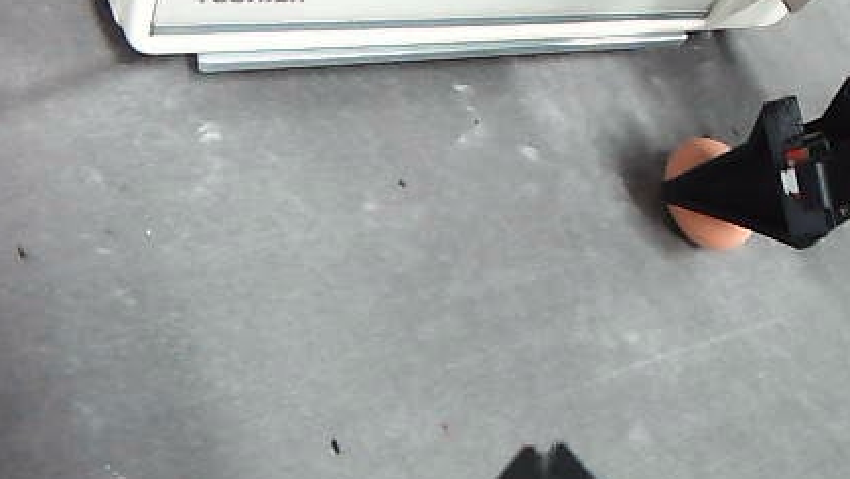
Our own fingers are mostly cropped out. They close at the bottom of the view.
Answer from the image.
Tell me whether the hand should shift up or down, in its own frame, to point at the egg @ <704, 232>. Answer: Down
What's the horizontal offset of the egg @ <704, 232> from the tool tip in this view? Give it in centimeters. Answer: Right: 7.7 centimeters
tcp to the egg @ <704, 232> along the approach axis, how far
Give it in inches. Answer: 12.7 inches
